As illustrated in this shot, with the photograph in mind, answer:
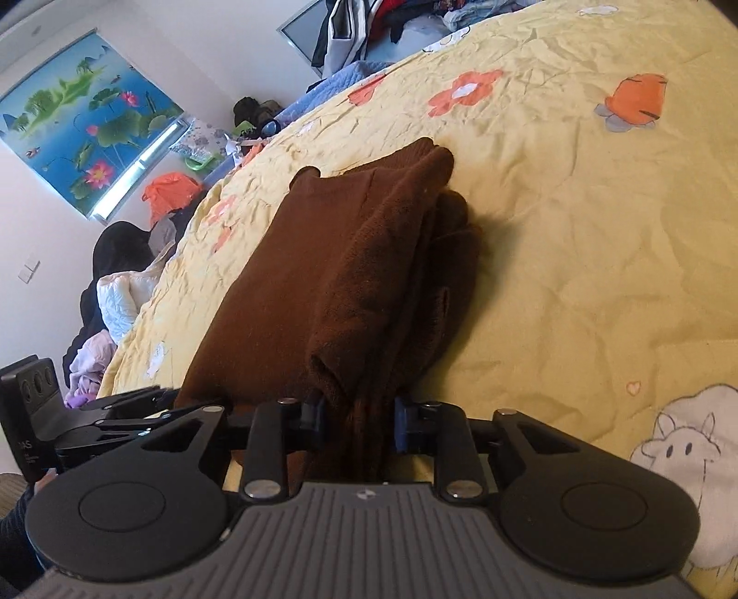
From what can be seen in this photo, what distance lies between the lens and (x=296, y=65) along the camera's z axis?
2.286 m

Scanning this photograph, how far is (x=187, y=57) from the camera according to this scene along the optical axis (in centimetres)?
224.3

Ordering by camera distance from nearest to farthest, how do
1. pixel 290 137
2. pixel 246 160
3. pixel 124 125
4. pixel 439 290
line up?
pixel 439 290 < pixel 290 137 < pixel 246 160 < pixel 124 125

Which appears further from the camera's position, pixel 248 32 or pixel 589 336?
pixel 248 32

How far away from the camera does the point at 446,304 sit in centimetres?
14.9

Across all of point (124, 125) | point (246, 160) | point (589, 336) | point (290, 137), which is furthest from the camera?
point (124, 125)

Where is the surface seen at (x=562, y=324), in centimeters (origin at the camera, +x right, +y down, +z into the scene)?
(8.1, 0.6, 12.6)

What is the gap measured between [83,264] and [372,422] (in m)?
2.439

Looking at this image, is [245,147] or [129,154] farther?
[129,154]

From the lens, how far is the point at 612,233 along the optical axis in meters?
0.129

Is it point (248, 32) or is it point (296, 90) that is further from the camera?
point (296, 90)

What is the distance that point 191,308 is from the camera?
0.460 meters

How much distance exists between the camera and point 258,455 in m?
0.067

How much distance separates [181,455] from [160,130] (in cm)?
300.5

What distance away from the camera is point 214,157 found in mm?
2240

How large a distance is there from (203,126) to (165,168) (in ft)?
1.565

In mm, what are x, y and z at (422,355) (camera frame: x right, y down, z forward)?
(24, 19, 141)

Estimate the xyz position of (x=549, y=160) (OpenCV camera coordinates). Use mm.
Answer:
(116, -95, 180)

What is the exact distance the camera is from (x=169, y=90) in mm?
2158

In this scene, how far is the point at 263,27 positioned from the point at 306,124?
237.0 cm

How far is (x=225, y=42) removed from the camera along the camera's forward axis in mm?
2117

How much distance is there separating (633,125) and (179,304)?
0.622 metres

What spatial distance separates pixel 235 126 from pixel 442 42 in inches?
110.95
